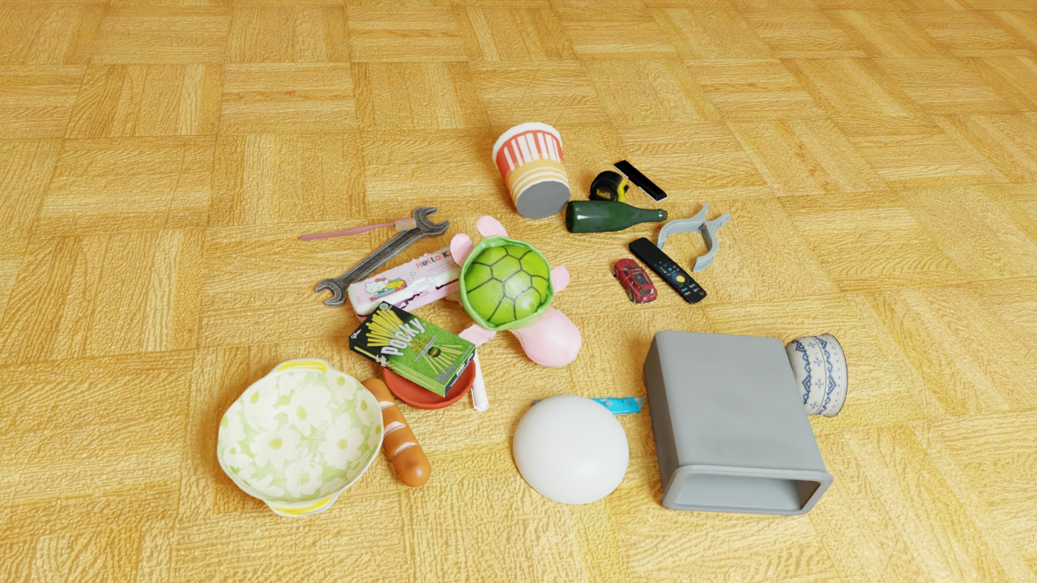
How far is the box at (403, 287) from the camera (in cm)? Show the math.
Edge pixels: (353, 311), (458, 267)
True size ≈ 16.5 cm
Size in pixels = √((458 - 353)² + (311 - 267)²) = 114 px
Focal length ≈ 740 px
Distance from the camera = focal length · true size / size in pixels = 740 · 16.5 / 114 = 107.1 cm
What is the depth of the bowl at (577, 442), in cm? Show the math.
Edge pixels: (511, 449), (629, 449)
True size ≈ 14.8 cm
Size in pixels = 629 - 511 = 118 px
Distance from the camera = focal length · true size / size in pixels = 740 · 14.8 / 118 = 92.8 cm
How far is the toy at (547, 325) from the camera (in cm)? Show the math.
Edge pixels: (455, 235), (572, 361)
True size ≈ 23.9 cm
Size in pixels = √((572 - 455)² + (361 - 235)²) = 172 px
Distance from the camera = focal length · true size / size in pixels = 740 · 23.9 / 172 = 102.8 cm
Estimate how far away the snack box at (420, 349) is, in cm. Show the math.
Edge pixels: (363, 321), (462, 372)
True size ≈ 14.8 cm
Size in pixels = √((462 - 363)² + (372 - 321)²) = 111 px
Distance from the camera = focal length · true size / size in pixels = 740 · 14.8 / 111 = 98.7 cm
